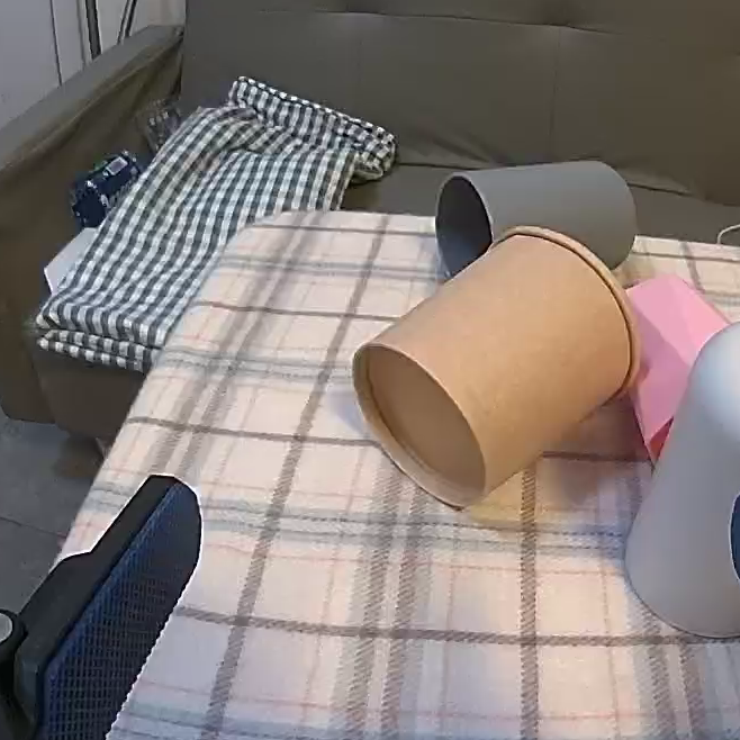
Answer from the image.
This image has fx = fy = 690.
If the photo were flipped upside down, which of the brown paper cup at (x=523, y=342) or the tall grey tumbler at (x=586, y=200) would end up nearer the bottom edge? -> the tall grey tumbler
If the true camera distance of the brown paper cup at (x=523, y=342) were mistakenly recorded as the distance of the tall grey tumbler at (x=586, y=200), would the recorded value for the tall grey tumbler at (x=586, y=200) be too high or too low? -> too low
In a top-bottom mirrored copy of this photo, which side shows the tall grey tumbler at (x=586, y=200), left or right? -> right
